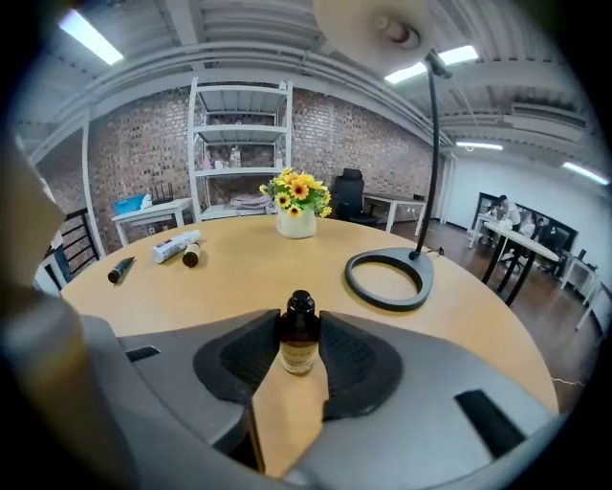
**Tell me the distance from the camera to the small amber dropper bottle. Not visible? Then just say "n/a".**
9 cm.

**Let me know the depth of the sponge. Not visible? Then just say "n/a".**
n/a

